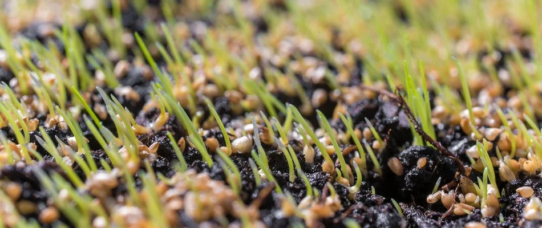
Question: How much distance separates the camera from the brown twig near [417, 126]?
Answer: 156 mm

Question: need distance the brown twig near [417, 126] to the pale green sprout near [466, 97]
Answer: 12 mm

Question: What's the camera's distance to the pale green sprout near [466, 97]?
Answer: 157 mm

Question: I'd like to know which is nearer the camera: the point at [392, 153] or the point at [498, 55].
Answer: the point at [392, 153]

